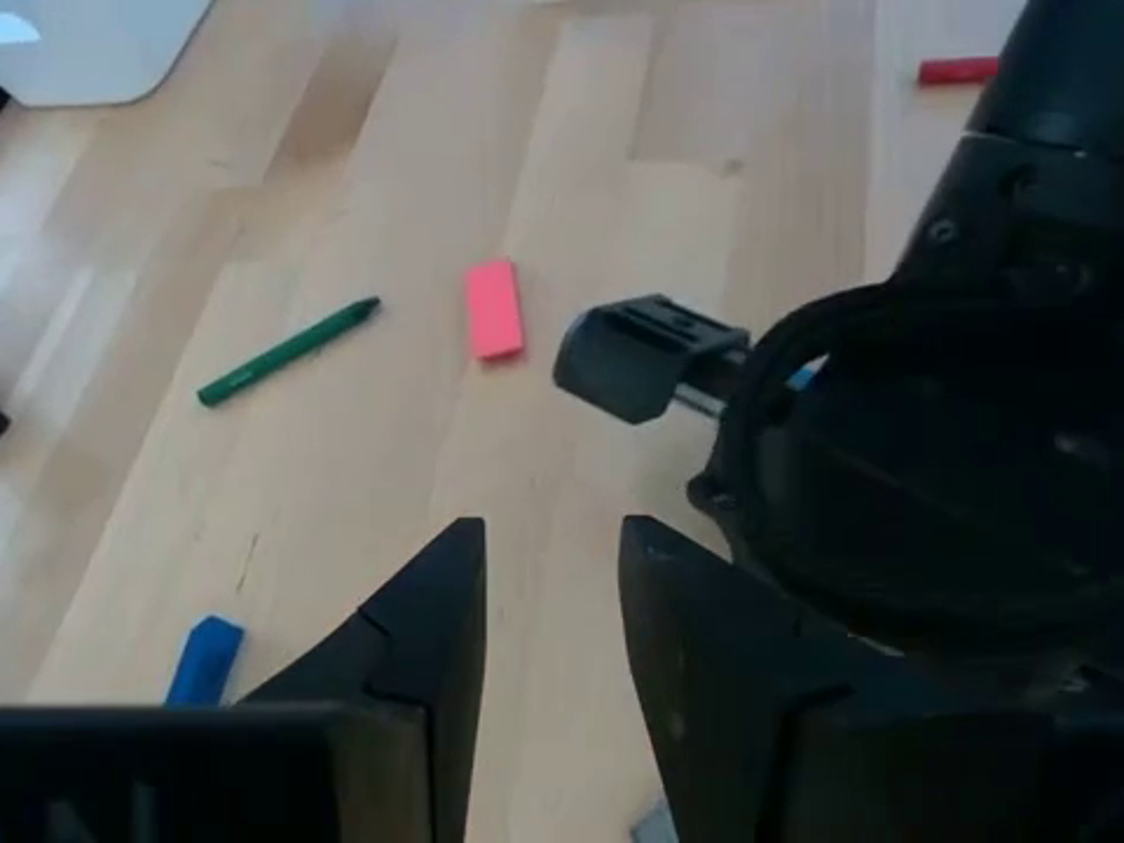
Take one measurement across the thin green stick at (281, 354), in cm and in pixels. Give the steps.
Real span ≈ 8.8 cm
Edge pixels: (201, 401), (378, 300)
Span in pixels = √((378 - 201)² + (401 - 300)²) = 204 px
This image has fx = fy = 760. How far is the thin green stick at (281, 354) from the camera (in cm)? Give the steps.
Depth = focal length · real span / span in pixels = 760 · 8.8 / 204 = 32.8 cm
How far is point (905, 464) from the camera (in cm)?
12.6
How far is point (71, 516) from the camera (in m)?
0.325
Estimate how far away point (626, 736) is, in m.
0.225
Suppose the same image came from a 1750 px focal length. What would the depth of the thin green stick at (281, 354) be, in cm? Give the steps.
Depth = focal length · real span / span in pixels = 1750 · 8.8 / 204 = 75.5 cm
